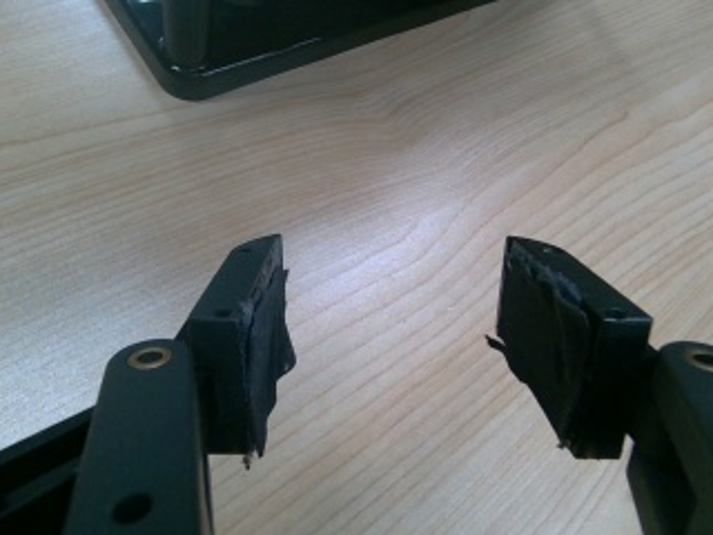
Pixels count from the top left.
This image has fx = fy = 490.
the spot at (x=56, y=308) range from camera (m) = 0.144
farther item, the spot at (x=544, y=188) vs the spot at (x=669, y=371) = spot at (x=544, y=188)
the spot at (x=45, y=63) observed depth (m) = 0.172
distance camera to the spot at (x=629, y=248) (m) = 0.228
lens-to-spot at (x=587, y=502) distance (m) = 0.174
